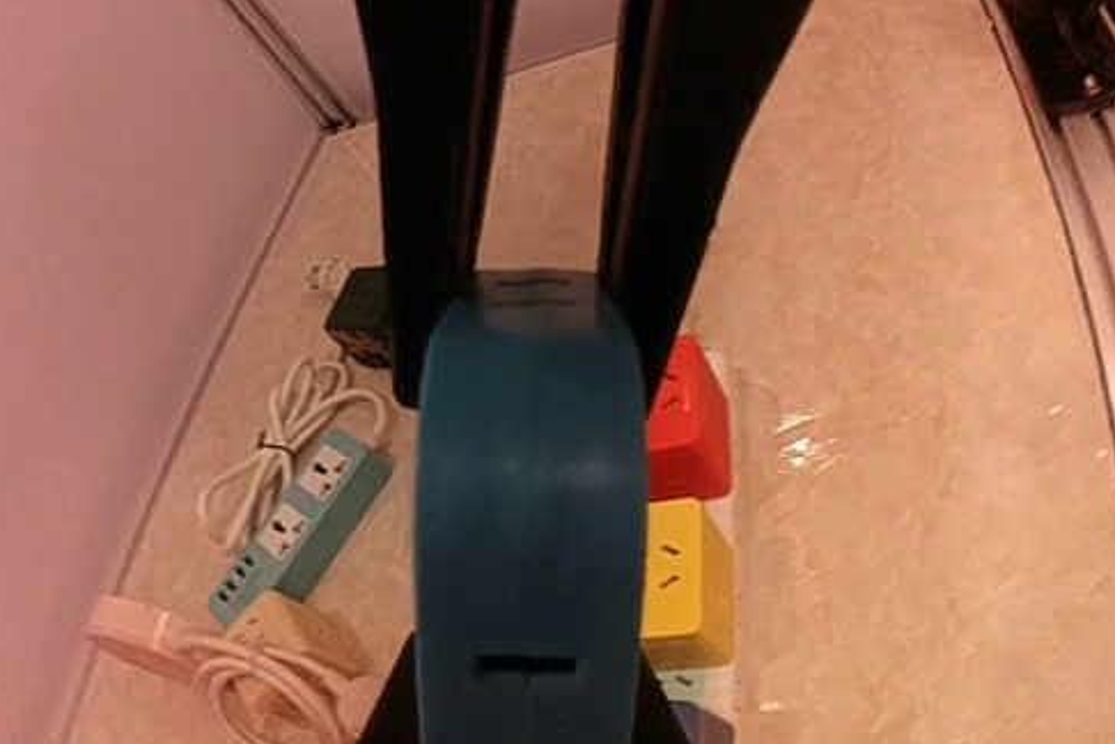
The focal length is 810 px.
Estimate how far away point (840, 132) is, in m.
0.526
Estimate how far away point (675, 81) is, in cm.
7.2
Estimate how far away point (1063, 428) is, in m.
0.321
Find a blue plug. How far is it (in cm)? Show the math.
Position in the image: (528, 533)
Endpoints: (416, 539), (645, 539)
Size in pixels = 645 − 416 = 229 px
Actual size ≈ 1.8 cm
Depth = focal length × actual size / size in pixels = 810 × 1.8 / 229 = 6.4 cm
